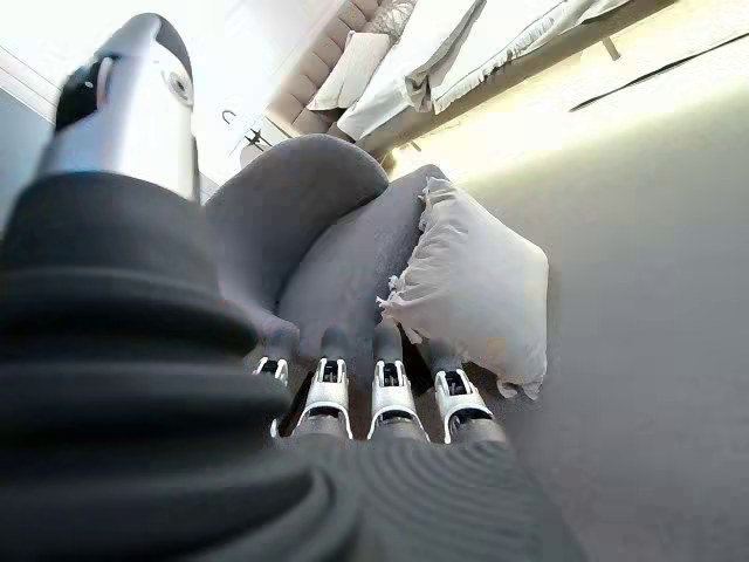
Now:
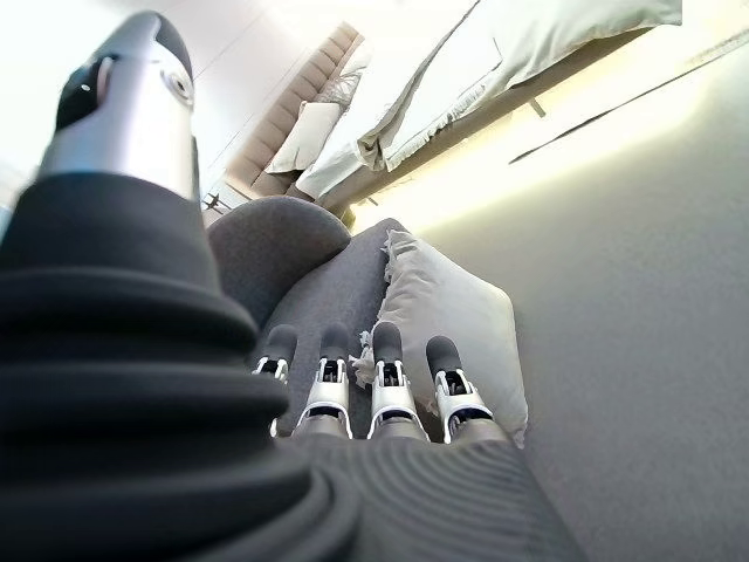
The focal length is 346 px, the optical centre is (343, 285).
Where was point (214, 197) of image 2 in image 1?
[256, 132]
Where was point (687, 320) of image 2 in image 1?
[733, 291]
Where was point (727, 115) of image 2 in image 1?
out of view
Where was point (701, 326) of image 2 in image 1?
[746, 298]
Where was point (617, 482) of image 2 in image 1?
[627, 440]
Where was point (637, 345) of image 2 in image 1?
[674, 313]
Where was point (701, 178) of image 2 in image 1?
out of view
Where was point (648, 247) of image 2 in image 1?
[708, 212]
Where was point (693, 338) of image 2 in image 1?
[735, 311]
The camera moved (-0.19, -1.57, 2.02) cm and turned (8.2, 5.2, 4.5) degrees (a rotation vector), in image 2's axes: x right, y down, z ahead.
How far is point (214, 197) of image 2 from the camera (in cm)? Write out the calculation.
Match in image 1: (256, 132)
Lens distortion: small
Corrected for the turn = (256, 132) rotated by (-8.2, -5.2, -4.5) degrees = (217, 193)
Disparity in y = 193 - 197 = -4 px, too small to triangulate
Depth by eye ≈ 231.7 cm
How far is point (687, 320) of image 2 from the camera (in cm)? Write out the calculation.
Match in image 1: (733, 291)
Lens distortion: too large to triangulate
Depth by eye ≈ 66.2 cm
